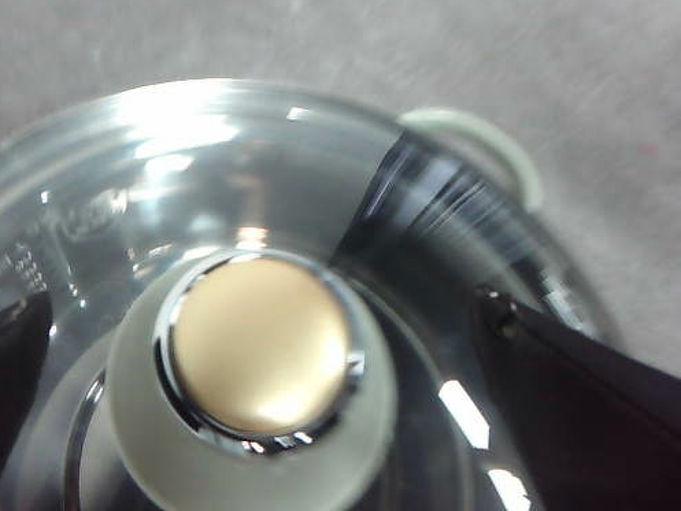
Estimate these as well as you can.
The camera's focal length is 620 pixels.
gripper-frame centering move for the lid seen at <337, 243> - right: 3 cm, then down: 4 cm
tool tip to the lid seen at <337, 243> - 13 cm
